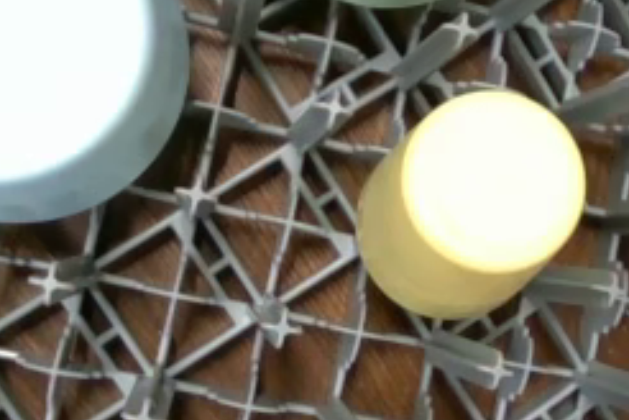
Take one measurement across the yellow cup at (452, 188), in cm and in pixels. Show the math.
Physical size ≈ 5.6 cm
Opposite edges: (406, 142), (536, 272)
Apparent size = √((536 − 406)² + (272 − 142)²) = 184 px
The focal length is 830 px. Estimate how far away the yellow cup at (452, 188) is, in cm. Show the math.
Depth = focal length × physical size / apparent size = 830 × 5.6 / 184 = 25.3 cm
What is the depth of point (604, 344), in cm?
39.1
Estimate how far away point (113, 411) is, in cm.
33.5
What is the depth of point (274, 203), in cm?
35.2
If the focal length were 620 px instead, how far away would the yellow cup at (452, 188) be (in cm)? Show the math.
Depth = focal length × physical size / apparent size = 620 × 5.6 / 184 = 18.9 cm
